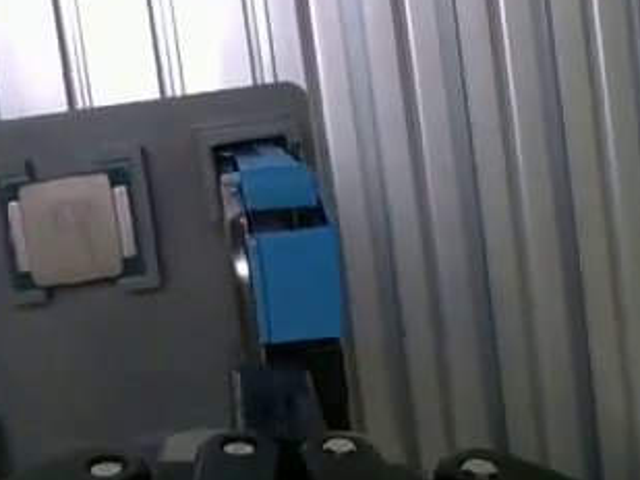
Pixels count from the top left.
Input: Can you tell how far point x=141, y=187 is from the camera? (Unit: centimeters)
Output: It's 31.6 cm away.
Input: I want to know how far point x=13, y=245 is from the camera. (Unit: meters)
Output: Depth: 0.314 m.
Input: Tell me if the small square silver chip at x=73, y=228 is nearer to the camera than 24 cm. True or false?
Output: False
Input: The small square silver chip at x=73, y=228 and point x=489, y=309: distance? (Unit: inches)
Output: Roughly 7.0 in.
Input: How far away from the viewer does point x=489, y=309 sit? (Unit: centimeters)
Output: Point x=489, y=309 sits about 36.3 cm away.
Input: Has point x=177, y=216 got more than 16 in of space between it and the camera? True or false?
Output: False
